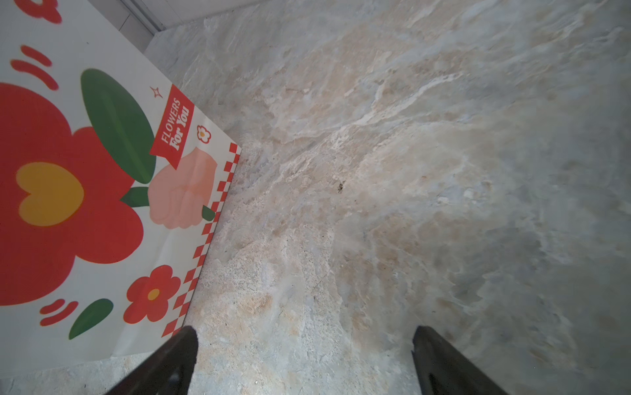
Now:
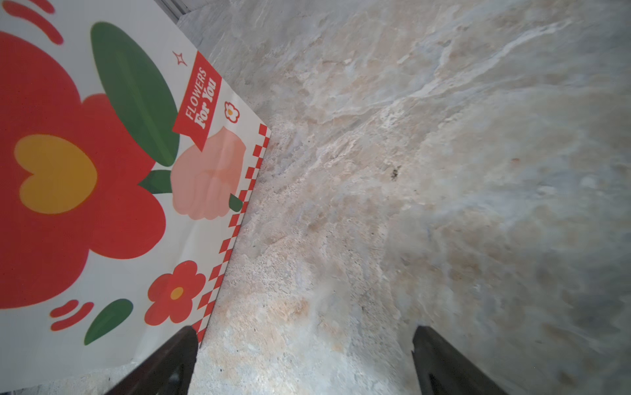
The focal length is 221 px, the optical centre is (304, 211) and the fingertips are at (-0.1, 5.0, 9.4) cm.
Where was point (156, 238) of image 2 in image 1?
[135, 245]
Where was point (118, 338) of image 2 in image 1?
[99, 334]
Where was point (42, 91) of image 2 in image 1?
[41, 128]
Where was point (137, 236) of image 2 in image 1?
[117, 244]
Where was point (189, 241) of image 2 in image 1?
[164, 247]
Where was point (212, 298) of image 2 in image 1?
[187, 299]
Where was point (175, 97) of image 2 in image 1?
[152, 125]
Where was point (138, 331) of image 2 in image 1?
[117, 328]
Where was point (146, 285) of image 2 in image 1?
[125, 287]
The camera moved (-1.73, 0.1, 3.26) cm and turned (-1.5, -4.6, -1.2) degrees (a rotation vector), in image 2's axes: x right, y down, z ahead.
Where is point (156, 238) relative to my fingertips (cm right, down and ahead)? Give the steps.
Match in image 1: (135, 245)
Lens distortion: small
Without the rotation = (135, 245) rotated by (1.5, 4.6, 1.2) degrees = (161, 234)
Disparity in x = 161 - 156 = 5 px, too small to triangulate
Estimated depth ≈ 14.7 cm
Right of the camera ≈ -9.8 cm
Down from the camera ≈ 1.6 cm
Offset = (right, down, depth) - fingertips = (-9.8, 1.6, 14.7) - (-0.1, 5.0, 9.4) = (-9.7, -3.4, 5.3) cm
Between the fingers? no
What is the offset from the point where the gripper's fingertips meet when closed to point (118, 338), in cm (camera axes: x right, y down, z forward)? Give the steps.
Match in image 1: (99, 334)
Lens distortion: small
Without the rotation = (99, 334) rotated by (1.5, 4.6, 1.2) degrees = (130, 315)
Disparity in y = 315 - 338 = -23 px
Pixels from centre = 315 - 211 = 104 px
Depth = (focal length * move down - pixels from centre * move ahead) / disparity = (221 * 0.1 - 104 * 3.26) / (-23) = (22.1 - 339.04) / (-23) = -316.94 / (-23) = 13.8 cm
Right of the camera ≈ -11.7 cm
Down from the camera ≈ 7.4 cm
Offset = (right, down, depth) - fingertips = (-11.7, 7.4, 13.8) - (-0.1, 5.0, 9.4) = (-11.6, 2.4, 4.4) cm
Between the fingers? no
